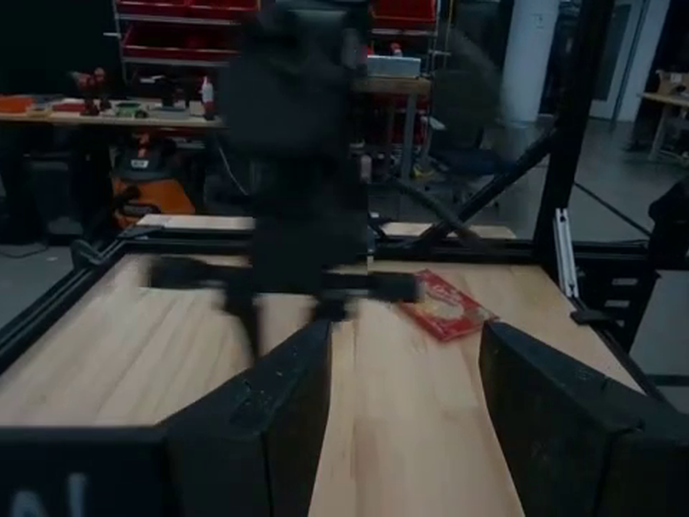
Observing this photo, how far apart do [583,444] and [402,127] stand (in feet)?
11.332

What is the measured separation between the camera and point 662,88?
4627 mm

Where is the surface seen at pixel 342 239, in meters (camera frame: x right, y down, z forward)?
(-0.001, -0.011, 0.274)

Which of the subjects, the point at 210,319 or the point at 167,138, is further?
the point at 167,138

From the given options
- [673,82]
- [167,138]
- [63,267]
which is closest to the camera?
[63,267]

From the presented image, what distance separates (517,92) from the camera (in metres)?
4.410

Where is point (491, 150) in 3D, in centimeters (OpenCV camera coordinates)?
(112.0, -82.4, 347.7)

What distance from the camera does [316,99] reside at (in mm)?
244

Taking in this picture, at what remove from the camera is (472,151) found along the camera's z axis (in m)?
3.431

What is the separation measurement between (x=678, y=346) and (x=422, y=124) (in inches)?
85.16

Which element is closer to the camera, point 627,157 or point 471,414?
point 471,414

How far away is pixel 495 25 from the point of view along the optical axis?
4.394 metres

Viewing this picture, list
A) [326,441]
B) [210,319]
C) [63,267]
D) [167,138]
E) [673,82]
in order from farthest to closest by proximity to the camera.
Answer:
[673,82], [167,138], [63,267], [210,319], [326,441]

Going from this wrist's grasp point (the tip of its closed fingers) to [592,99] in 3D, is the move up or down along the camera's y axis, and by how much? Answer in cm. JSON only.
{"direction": "up", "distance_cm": 26.4}

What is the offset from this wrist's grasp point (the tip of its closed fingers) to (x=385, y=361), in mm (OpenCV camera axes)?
(33, 103, 446)

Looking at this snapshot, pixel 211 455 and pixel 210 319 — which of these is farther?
pixel 210 319

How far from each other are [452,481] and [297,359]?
0.382 meters

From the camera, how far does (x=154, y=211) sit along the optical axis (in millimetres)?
2646

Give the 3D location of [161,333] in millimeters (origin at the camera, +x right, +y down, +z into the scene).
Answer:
(-229, 95, 596)

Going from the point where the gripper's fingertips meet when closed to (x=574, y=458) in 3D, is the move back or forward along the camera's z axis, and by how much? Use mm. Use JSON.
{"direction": "back", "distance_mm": 44}

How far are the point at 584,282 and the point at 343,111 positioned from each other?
2.276ft

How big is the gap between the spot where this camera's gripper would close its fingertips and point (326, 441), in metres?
0.369

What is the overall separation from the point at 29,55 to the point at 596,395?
4377mm

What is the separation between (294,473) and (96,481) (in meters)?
0.042

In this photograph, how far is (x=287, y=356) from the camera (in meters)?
0.084

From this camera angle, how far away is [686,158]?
179.70 inches

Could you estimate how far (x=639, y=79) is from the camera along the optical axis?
4982 millimetres
